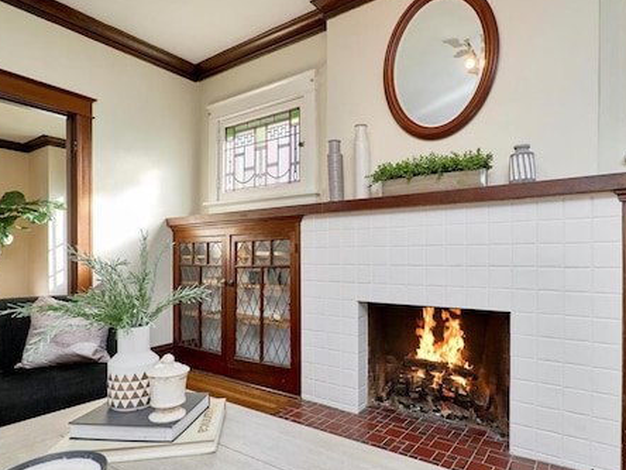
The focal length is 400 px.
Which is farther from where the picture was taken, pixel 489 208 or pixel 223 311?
pixel 223 311

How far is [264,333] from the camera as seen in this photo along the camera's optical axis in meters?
3.01

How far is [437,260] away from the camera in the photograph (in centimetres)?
215

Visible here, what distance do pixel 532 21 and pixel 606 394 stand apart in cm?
191

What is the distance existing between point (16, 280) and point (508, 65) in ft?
22.2

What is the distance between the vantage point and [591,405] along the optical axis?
1671 millimetres

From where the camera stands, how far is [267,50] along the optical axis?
11.5ft

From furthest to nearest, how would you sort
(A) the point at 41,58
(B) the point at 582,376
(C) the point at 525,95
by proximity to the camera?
(A) the point at 41,58, (C) the point at 525,95, (B) the point at 582,376

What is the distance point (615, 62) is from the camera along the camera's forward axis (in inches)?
76.4

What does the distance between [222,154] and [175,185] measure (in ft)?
1.72

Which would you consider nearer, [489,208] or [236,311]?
[489,208]

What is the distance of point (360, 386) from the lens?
2438mm

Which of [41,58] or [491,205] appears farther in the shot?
[41,58]

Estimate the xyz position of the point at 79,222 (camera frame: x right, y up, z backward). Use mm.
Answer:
(-1769, 87, -3183)

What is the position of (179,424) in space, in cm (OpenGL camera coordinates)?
(-36, -52, -109)

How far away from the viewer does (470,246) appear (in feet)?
6.69

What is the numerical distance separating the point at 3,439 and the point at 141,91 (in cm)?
312

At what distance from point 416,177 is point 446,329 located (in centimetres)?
95

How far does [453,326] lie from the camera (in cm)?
234

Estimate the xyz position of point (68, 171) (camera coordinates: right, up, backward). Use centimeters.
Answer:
(-190, 49, -328)

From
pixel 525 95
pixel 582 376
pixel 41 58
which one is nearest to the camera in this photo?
pixel 582 376

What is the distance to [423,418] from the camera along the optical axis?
90.2 inches

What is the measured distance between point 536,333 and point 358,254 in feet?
3.53
